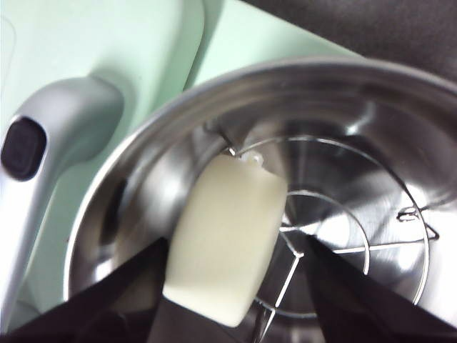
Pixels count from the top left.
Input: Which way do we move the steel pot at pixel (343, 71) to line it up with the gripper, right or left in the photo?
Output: left
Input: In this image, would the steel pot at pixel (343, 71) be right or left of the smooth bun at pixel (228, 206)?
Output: right
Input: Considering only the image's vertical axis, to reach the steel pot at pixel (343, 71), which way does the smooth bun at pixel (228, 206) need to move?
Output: up
